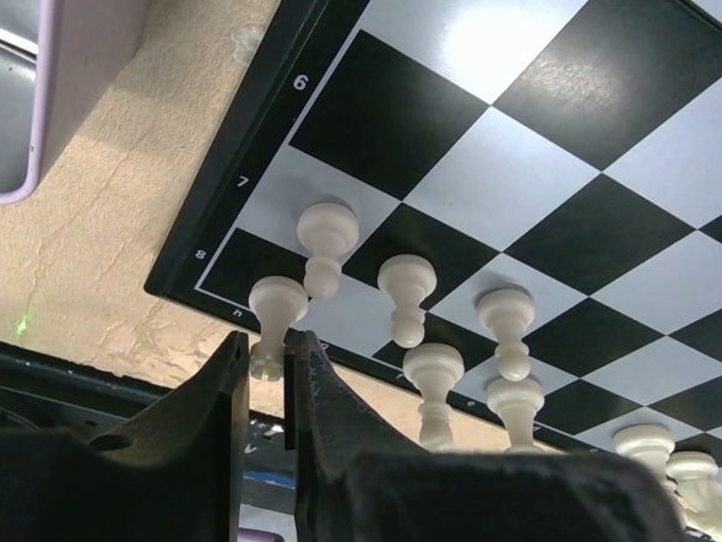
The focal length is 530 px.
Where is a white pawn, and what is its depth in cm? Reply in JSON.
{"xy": [327, 226], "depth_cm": 13.1}
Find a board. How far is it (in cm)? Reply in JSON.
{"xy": [547, 107], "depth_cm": 10.7}
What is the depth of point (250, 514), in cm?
35.3
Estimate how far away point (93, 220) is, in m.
0.171
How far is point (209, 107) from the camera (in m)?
0.135
